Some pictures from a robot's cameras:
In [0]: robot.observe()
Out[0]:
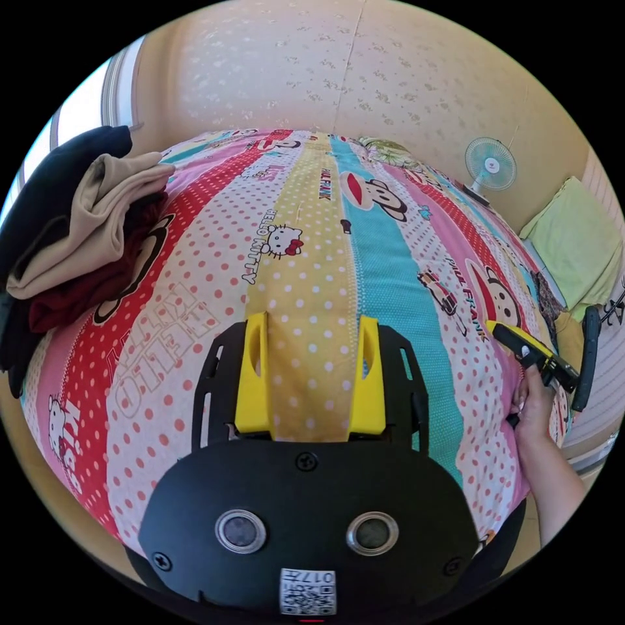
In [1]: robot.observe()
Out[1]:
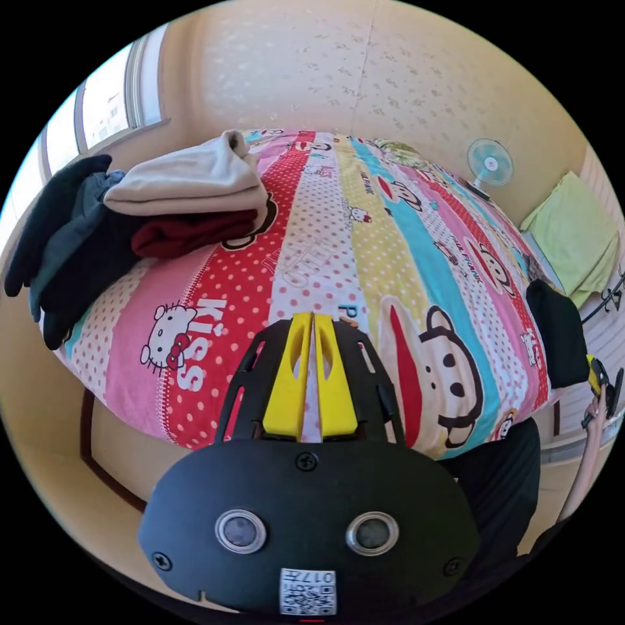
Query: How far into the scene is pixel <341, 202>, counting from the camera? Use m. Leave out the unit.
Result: 0.416
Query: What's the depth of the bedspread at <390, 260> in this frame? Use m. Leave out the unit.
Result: 0.337
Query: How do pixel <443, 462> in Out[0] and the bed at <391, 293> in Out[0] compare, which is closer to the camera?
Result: pixel <443, 462> in Out[0]
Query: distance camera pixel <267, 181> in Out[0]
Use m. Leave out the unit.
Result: 0.345
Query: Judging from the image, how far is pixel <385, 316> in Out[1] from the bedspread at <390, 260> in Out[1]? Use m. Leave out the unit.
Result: 0.145
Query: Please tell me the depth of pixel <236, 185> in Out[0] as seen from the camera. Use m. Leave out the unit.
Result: 0.324
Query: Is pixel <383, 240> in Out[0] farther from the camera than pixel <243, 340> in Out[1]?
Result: yep
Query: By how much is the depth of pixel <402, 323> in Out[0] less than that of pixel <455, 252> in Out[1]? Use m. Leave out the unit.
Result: 0.200
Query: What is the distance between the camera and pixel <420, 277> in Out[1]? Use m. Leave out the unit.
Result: 0.328
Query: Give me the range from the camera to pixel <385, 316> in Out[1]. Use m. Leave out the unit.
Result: 0.258
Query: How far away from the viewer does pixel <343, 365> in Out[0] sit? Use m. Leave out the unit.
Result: 0.178
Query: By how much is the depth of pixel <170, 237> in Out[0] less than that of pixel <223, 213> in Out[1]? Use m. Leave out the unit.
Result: 0.046
